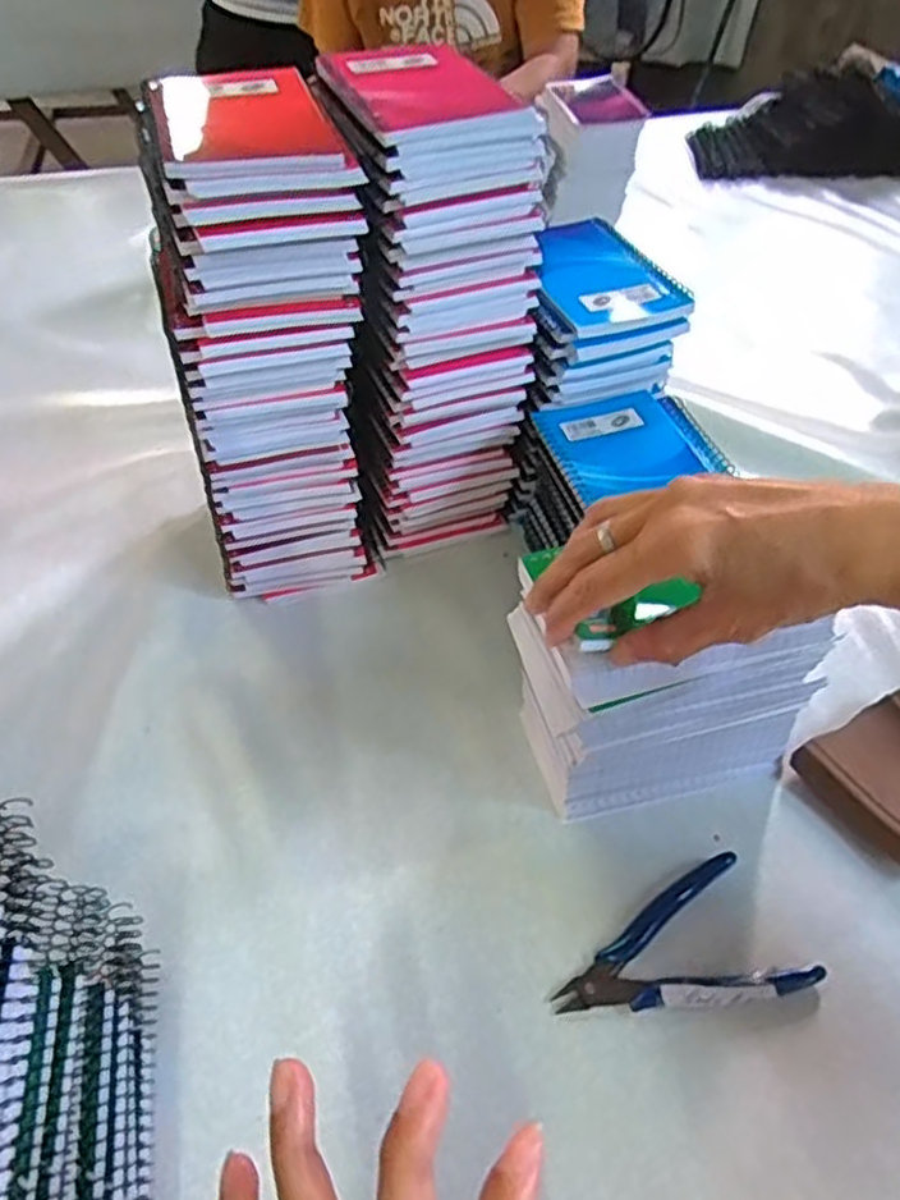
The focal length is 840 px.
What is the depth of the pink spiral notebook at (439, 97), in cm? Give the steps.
Edges: (318, 59), (536, 127)
Real size across the line of sight ≈ 12.3 cm
Apparent size = √((536 - 318)² + (127 - 59)²) = 228 px
Distance = focal length × real size / apparent size = 840 × 12.3 / 228 = 45.3 cm
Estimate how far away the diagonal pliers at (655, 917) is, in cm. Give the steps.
Edges: (570, 979), (826, 978)
Real size across the line of sight ≈ 12.3 cm
Apparent size = √((826 - 570)² + (979 - 978)²) = 256 px
Distance = focal length × real size / apparent size = 840 × 12.3 / 256 = 40.4 cm
